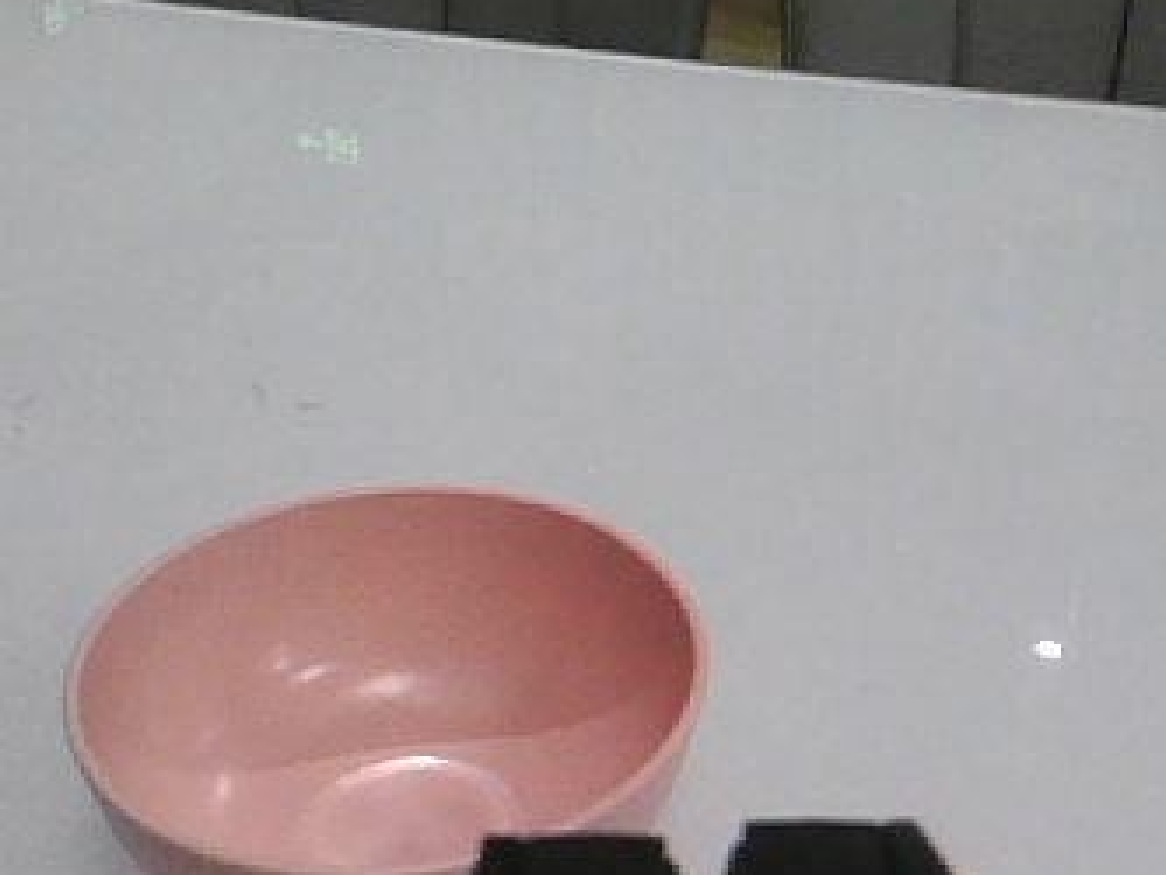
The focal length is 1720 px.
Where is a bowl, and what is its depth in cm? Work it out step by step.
Location: (348, 687)
Edges: (138, 856), (640, 548)
Size in pixels = √((640 - 138)² + (856 - 548)²) = 589 px
Actual size ≈ 13.3 cm
Depth = focal length · actual size / size in pixels = 1720 · 13.3 / 589 = 38.8 cm
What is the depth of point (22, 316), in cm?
62.3
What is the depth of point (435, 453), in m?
0.552
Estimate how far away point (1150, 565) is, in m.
0.509
